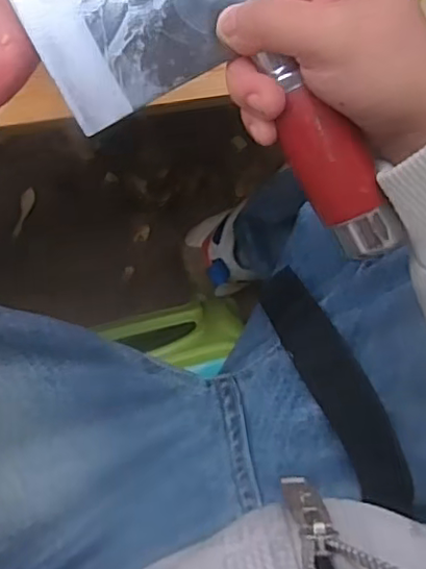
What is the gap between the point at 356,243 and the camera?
0.280m

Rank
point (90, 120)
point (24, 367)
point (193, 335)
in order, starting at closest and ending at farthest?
point (90, 120), point (24, 367), point (193, 335)

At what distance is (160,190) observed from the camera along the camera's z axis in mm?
781

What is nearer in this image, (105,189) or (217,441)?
(217,441)

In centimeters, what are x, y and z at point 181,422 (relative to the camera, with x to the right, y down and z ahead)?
(-2.0, 8.0, 39.1)

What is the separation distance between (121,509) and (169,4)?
27.1 cm

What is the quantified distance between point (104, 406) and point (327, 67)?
24.2 cm

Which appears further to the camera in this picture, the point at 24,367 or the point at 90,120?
the point at 24,367

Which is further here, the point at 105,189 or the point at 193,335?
the point at 105,189

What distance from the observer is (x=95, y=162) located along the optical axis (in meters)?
0.754

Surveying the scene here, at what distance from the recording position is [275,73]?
261mm

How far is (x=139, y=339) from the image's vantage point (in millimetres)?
664

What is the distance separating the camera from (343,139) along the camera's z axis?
0.258 meters

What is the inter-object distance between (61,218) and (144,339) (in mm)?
201

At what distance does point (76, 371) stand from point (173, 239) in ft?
1.391

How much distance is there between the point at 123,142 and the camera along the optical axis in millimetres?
756

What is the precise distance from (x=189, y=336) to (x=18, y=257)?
0.241 m

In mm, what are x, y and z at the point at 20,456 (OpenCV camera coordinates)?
(-109, 95, 361)

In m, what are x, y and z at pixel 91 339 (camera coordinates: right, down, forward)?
(-0.076, 0.033, 0.387)

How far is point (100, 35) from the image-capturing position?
0.845ft

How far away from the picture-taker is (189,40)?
260mm

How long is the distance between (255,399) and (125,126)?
1.530 feet

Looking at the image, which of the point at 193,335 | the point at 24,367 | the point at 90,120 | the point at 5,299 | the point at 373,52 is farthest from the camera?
the point at 5,299
